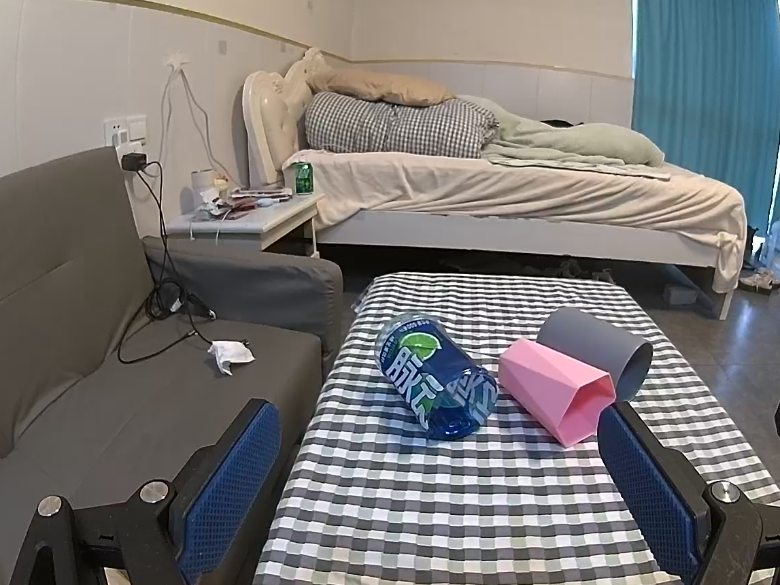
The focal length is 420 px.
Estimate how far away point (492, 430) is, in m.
0.339
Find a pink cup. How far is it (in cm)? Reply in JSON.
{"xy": [564, 392], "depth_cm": 30.2}
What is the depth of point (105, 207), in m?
0.740
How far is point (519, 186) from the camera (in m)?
1.538
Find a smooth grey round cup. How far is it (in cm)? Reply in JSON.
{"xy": [583, 337], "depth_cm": 36.8}
